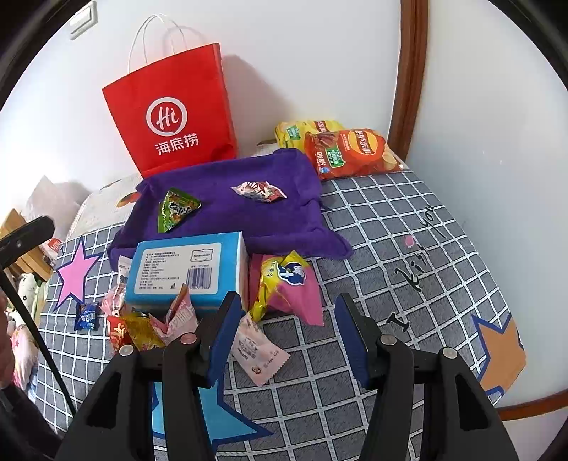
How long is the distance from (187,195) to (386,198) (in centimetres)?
34.9

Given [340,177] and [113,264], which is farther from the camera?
[340,177]

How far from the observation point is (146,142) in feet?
1.119

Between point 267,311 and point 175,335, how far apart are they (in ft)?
0.368

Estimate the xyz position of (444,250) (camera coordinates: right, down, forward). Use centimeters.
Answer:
(25.5, 1.5, 29.0)

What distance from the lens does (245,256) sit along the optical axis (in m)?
0.271

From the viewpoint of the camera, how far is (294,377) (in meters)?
0.201

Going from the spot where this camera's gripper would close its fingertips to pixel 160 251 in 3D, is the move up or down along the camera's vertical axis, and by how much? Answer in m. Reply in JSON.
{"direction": "up", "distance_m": 0.023}

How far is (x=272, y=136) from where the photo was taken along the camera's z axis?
0.528 metres

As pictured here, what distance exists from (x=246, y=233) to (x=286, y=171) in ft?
0.498

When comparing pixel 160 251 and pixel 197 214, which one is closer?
pixel 160 251

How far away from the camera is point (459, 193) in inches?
16.25

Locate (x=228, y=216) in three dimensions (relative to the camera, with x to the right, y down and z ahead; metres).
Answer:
(-0.100, -0.042, 0.350)

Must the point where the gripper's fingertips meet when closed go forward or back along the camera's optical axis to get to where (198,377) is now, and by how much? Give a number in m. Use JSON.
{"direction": "back", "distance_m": 0.069}

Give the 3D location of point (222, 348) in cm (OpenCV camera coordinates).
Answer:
(-2.7, 4.3, 7.8)

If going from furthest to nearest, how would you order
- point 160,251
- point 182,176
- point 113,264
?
point 182,176 > point 113,264 > point 160,251

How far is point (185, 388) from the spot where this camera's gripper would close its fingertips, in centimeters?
8.6

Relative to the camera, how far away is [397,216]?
13.38 inches

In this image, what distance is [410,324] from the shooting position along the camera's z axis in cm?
22.5

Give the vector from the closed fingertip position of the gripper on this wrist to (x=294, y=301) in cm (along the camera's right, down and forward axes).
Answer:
(0.4, 2.2, 7.5)

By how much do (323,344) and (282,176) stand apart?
30.0 centimetres

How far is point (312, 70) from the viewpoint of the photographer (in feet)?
1.324

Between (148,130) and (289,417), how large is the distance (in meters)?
0.507

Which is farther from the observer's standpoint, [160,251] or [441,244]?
[441,244]

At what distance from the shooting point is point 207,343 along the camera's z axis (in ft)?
0.236

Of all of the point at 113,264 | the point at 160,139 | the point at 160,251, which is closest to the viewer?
the point at 160,251

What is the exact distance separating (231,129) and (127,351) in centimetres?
45.4
